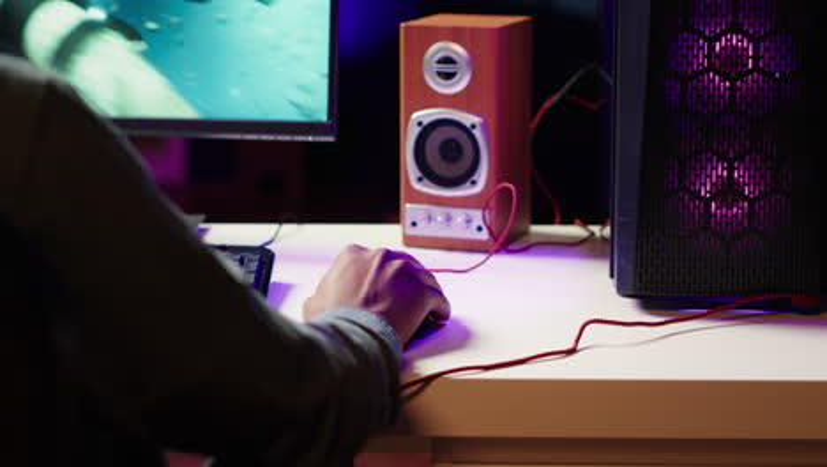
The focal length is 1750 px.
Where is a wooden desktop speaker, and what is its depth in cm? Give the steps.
Pixel: (463, 130)
Edges: (458, 248), (469, 15)
Apparent size = sqrt((469 - 458)^2 + (248 - 15)^2) = 233 px
Real size: about 23.5 cm
Distance = focal length * real size / apparent size = 1750 * 23.5 / 233 = 176.5 cm
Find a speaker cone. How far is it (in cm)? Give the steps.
Pixel: (447, 153)
Edges: (428, 124), (465, 183)
Apparent size = sqrt((465 - 428)^2 + (183 - 124)^2) = 70 px
Real size: about 7.0 cm
Distance = focal length * real size / apparent size = 1750 * 7.0 / 70 = 175.0 cm
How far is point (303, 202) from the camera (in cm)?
197.6
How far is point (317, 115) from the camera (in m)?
1.756
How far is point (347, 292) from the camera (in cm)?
140.7
